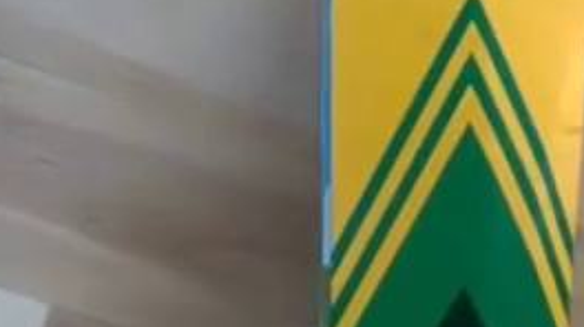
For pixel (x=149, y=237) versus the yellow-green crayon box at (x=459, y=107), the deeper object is pixel (x=149, y=237).
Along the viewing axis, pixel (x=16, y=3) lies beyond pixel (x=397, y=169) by 3.2 inches.
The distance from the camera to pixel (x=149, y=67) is 5.8 inches.
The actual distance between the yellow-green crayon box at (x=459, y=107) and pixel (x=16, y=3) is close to 4.3 inches.
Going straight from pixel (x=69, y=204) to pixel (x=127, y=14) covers 1.5 inches.
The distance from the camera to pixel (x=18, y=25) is 5.8 inches.
